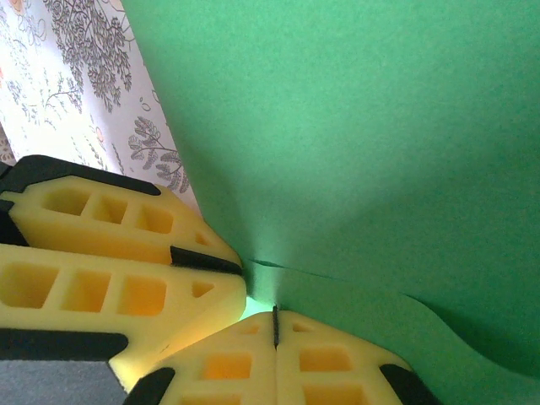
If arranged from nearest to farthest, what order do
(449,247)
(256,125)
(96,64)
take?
(449,247), (256,125), (96,64)

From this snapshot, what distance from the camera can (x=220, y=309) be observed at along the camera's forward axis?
85mm

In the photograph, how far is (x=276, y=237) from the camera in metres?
0.081

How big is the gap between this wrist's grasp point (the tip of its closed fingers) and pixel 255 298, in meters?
0.011

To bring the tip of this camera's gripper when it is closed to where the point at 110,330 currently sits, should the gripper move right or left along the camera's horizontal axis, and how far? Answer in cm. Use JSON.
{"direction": "left", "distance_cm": 3.5}

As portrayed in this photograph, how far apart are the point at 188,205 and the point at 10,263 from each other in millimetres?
53

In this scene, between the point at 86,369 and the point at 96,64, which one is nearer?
the point at 86,369

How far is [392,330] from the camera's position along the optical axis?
0.064m

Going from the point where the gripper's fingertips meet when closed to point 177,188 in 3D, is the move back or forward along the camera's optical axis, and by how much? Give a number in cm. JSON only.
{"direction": "forward", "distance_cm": 2.1}

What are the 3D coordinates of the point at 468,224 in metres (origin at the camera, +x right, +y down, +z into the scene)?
(0.028, 0.003, 0.047)

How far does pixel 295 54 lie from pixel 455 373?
61mm

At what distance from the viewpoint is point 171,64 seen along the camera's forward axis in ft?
0.290

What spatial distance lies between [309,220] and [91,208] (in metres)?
0.060

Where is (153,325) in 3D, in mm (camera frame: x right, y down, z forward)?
(-26, 27, 72)

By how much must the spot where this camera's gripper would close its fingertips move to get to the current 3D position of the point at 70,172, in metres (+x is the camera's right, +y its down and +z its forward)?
(-0.061, -0.044, 0.003)

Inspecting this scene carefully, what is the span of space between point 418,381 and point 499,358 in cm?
1.3

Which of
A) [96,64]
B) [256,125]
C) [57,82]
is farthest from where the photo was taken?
[57,82]

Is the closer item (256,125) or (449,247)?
(449,247)

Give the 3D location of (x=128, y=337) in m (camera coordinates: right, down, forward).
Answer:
(-0.030, 0.028, 0.067)

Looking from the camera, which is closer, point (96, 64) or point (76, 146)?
point (96, 64)

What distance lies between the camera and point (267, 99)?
6.6 cm

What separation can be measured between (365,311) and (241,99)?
52 millimetres

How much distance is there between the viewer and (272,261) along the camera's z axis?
87 millimetres

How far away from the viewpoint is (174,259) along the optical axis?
0.298ft

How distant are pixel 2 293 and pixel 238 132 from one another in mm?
59

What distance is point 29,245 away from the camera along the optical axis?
0.084 metres

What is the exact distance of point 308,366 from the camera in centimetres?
7.1
